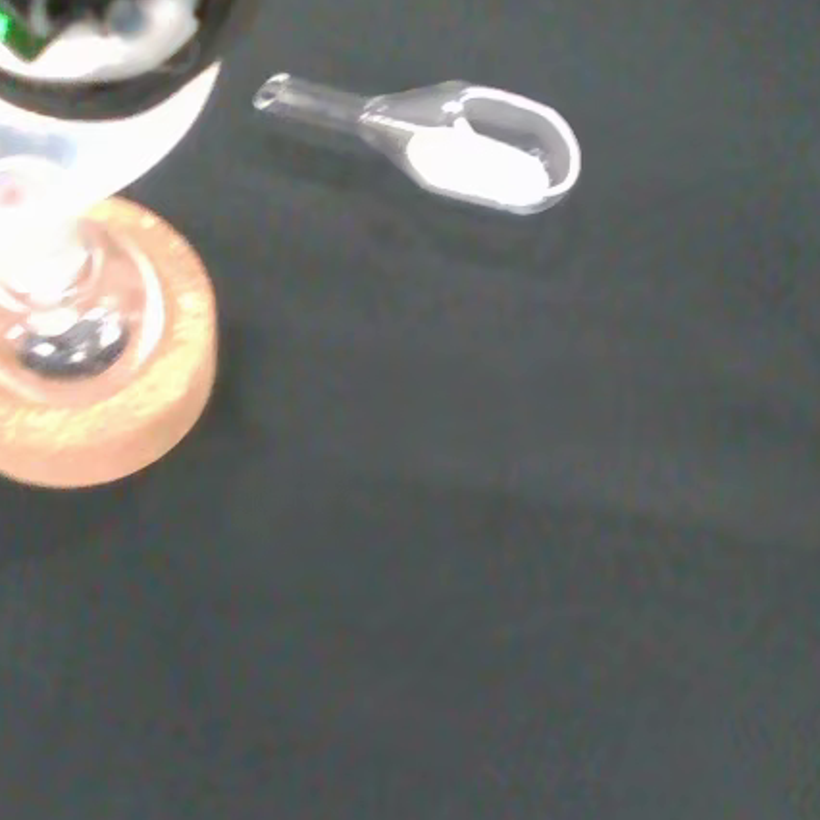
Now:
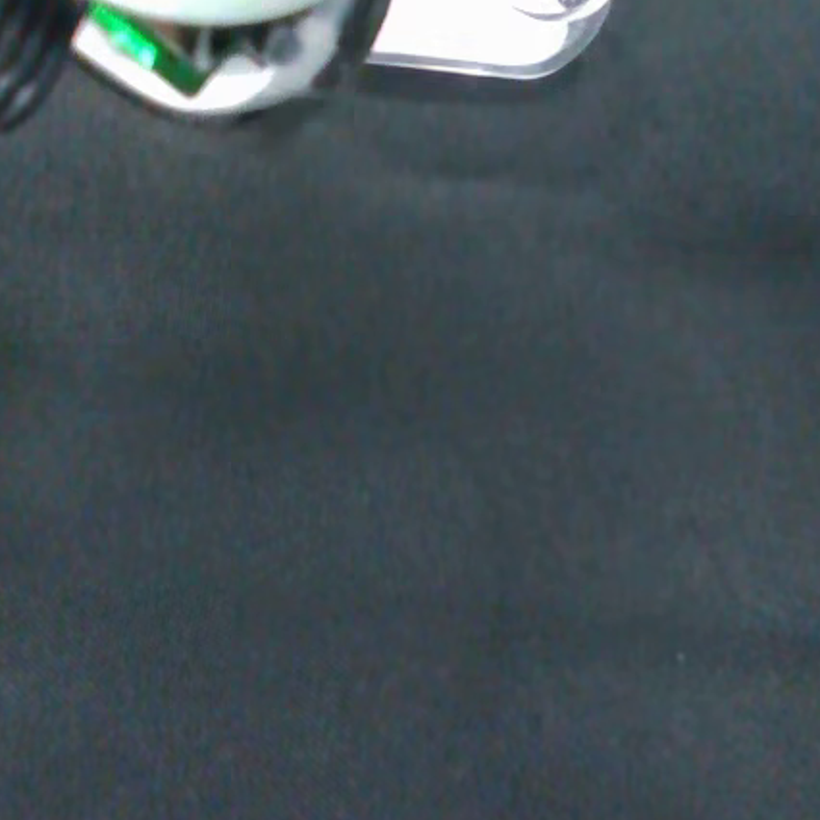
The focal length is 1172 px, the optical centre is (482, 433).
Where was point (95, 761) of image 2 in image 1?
[307, 549]
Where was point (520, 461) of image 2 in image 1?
[512, 421]
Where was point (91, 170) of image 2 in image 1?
[282, 238]
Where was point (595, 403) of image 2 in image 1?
[550, 395]
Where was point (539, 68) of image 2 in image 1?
[530, 208]
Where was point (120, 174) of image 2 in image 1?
[299, 242]
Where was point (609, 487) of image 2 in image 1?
[555, 438]
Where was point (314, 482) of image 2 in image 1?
[409, 423]
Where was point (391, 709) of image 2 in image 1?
[449, 536]
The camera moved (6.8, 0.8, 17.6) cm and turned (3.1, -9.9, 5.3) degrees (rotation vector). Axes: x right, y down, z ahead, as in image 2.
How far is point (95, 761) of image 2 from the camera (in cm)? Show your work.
Match in image 1: (307, 549)
Lens distortion: small
Corrected for the turn = (307, 549) rotated by (-3.1, 9.9, -5.3) degrees = (524, 618)
Shift in x = 524 − 95 = 429 px
Pixels from centre = 524 − 482 = 42 px
Depth = (focal length × move right − pixels from centre × move ahead) / shift = (1172 × 6.8 − 42 × 17.6) / 429 = (7969.6 − 739.2) / 429 = 7230.4 / 429 = 16.9 cm
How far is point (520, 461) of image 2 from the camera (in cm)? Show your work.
Match in image 1: (512, 421)
Lens distortion: small
Corrected for the turn = (512, 421) rotated by (-3.1, 9.9, -5.3) degrees = (719, 473)
Shift in x = 719 − 520 = 199 px
Pixels from centre = 719 − 482 = 237 px
Depth = (focal length × move right − pixels from centre × move ahead) / shift = (1172 × 6.8 − 237 × 17.6) / 199 = (7969.6 − 4171.2) / 199 = 3798.4 / 199 = 19.1 cm
